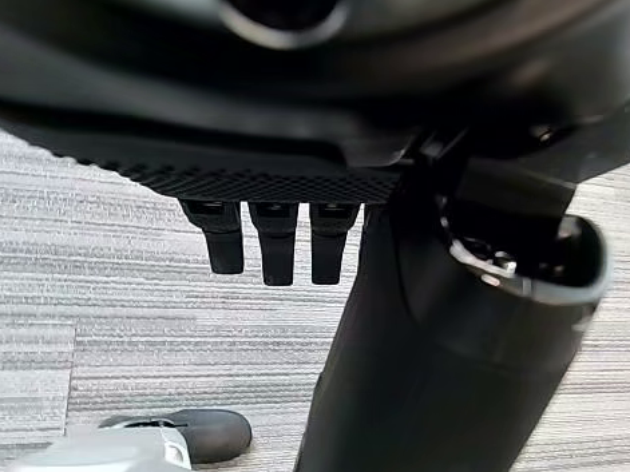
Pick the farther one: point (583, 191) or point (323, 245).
point (583, 191)
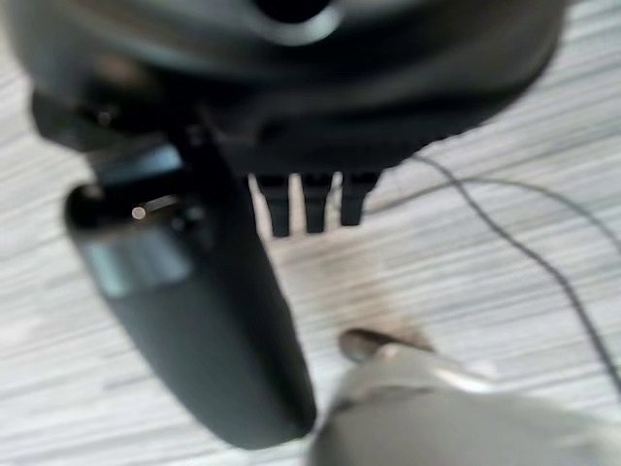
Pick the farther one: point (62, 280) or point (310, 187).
point (62, 280)
